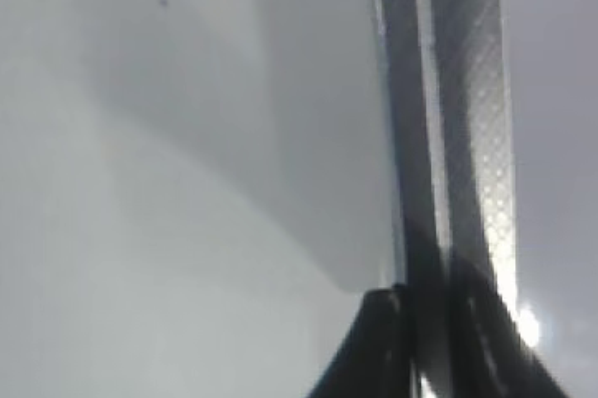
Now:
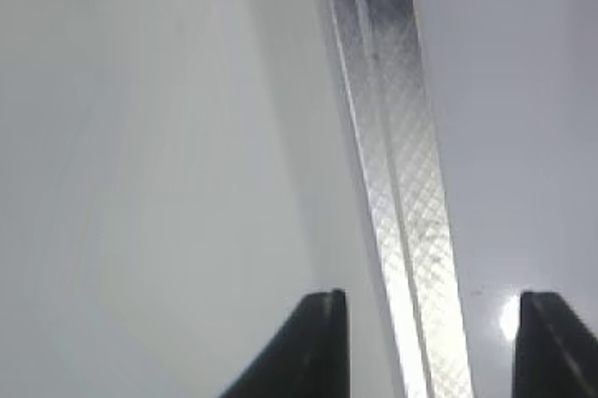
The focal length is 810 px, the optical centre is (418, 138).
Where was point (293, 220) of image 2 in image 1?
[300, 288]
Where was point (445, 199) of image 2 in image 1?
[520, 267]
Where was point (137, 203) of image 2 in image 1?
[75, 256]
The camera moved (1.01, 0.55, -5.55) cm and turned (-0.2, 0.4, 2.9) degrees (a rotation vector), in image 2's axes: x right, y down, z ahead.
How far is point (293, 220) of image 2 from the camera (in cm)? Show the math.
Match in image 1: (300, 288)
Lens distortion: small
Without the rotation = (300, 288) rotated by (0.2, -0.4, -2.9) degrees = (302, 291)
Shift in y = 291 - 220 = 71 px
Pixels from centre = 291 - 138 = 153 px
Depth = (focal length · move down - pixels from centre · move ahead) / shift = (810 · 0.55 - 153 · (-5.55)) / 71 = (445.5 - (-849.15)) / 71 = 1294.65 / 71 = 18.2 cm
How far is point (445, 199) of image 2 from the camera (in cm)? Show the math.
Match in image 1: (520, 267)
Lens distortion: small
Without the rotation = (520, 267) rotated by (0.2, -0.4, -2.9) degrees = (521, 259)
Shift in x = 521 - 445 = 76 px
Pixels from centre = 521 - 418 = 103 px
Depth = (focal length · move right - pixels from centre · move ahead) / shift = (810 · 1.01 - 103 · (-5.55)) / 76 = (818.1 - (-571.65)) / 76 = 1389.75 / 76 = 18.3 cm
